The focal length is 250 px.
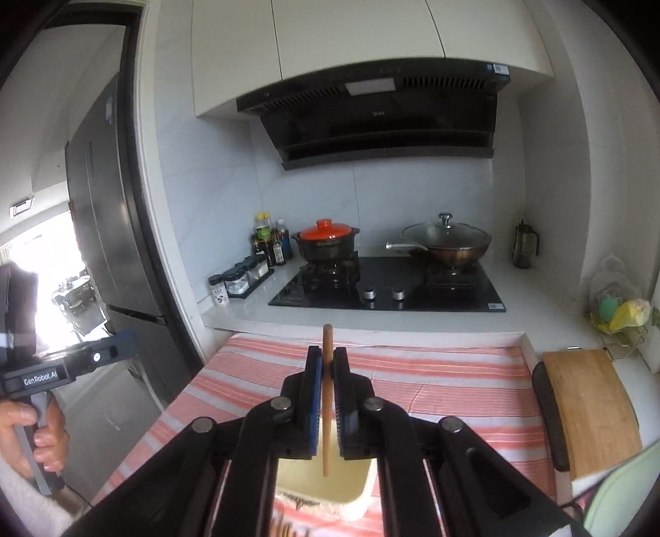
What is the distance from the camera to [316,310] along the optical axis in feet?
2.526

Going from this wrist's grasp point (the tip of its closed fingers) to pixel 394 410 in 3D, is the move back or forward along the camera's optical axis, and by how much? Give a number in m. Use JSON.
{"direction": "back", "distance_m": 0.055}

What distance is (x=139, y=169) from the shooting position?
1.853ft

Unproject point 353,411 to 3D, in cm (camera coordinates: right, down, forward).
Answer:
(0.9, 4.1, 7.6)

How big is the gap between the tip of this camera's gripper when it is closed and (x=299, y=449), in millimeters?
66

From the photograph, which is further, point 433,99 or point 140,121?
point 433,99

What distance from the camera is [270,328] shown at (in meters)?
0.742

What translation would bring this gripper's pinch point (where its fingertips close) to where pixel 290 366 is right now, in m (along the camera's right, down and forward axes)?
(-0.093, 0.172, 0.502)

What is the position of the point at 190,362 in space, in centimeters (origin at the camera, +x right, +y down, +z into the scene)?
(-55.9, 31.8, 91.3)

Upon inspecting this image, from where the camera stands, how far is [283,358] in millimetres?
659

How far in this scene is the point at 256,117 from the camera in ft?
3.201

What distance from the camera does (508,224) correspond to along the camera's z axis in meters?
0.876

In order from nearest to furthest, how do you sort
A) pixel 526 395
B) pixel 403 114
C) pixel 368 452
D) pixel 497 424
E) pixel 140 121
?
pixel 368 452 → pixel 497 424 → pixel 526 395 → pixel 140 121 → pixel 403 114

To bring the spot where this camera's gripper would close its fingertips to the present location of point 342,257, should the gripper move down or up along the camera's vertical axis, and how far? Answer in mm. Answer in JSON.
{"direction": "up", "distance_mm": 137}

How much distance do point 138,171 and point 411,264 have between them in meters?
1.040

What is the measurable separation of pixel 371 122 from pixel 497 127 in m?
0.560

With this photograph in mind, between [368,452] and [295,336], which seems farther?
[295,336]

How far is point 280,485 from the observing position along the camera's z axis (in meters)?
0.248

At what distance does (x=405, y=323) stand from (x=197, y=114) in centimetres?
102.1

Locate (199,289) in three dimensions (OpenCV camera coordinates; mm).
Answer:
(-452, 13, 836)

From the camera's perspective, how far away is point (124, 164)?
577 millimetres

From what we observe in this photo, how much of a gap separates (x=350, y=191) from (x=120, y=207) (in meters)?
0.961

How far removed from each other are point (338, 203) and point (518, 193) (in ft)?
2.733

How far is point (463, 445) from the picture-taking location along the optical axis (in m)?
0.056

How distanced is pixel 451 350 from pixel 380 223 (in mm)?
671

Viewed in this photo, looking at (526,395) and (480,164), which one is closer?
(526,395)

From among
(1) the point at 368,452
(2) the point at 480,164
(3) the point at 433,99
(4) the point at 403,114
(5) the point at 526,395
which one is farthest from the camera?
(2) the point at 480,164
